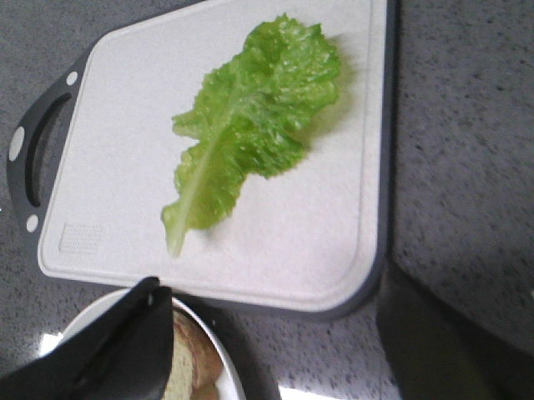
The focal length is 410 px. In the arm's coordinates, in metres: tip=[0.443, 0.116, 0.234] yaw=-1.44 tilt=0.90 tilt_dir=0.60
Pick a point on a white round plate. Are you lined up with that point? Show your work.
White round plate: pixel (229, 383)
Spot straight below the gripper: (389, 332)
Offset right in the picture: about -0.089 m
Offset up in the picture: about -0.023 m
Picture right, in the arm's axes = (cos(yaw), sin(yaw)) = (cos(-1.44), sin(-1.44)) = (0.130, -0.991)
Picture up, in the arm's axes = (-sin(yaw), cos(yaw)) = (0.991, 0.130)
Move = offset right * picture right + offset up * picture up = -0.089 * (0.130, -0.991) + (-0.023) * (0.991, 0.130) = (-0.034, 0.085) m
New position = tip + move = (0.443, 0.116) + (-0.034, 0.085) = (0.409, 0.201) m
Length of the move = sqrt((-0.034)^2 + 0.085^2) = 0.092 m
Lined up (within 0.02 m)? 0.092 >= 0.02, so no
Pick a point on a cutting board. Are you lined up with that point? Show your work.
Cutting board: pixel (299, 245)
Spot straight below the gripper: (389, 332)
Offset right in the picture: about -0.043 m
Offset up in the picture: about 0.049 m
Picture right, in the arm's axes = (cos(yaw), sin(yaw)) = (cos(-1.44), sin(-1.44)) = (0.130, -0.991)
Picture up, in the arm's axes = (-sin(yaw), cos(yaw)) = (0.991, 0.130)
Move = offset right * picture right + offset up * picture up = -0.043 * (0.130, -0.991) + 0.049 * (0.991, 0.130) = (0.043, 0.049) m
New position = tip + move = (0.443, 0.116) + (0.043, 0.049) = (0.486, 0.165) m
Length of the move = sqrt(0.043^2 + 0.049^2) = 0.065 m
Lined up (within 0.02 m)? 0.065 >= 0.02, so no
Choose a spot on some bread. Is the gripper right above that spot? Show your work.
Bread: pixel (197, 364)
Spot straight below the gripper: (389, 332)
Offset right in the picture: about -0.101 m
Offset up in the picture: about -0.013 m
Picture right, in the arm's axes = (cos(yaw), sin(yaw)) = (cos(-1.44), sin(-1.44)) = (0.130, -0.991)
Picture up, in the arm's axes = (-sin(yaw), cos(yaw)) = (0.991, 0.130)
Move = offset right * picture right + offset up * picture up = -0.101 * (0.130, -0.991) + (-0.013) * (0.991, 0.130) = (-0.026, 0.098) m
New position = tip + move = (0.443, 0.116) + (-0.026, 0.098) = (0.417, 0.214) m
Length of the move = sqrt((-0.026)^2 + 0.098^2) = 0.101 m
Lined up (within 0.02 m)? 0.101 >= 0.02, so no
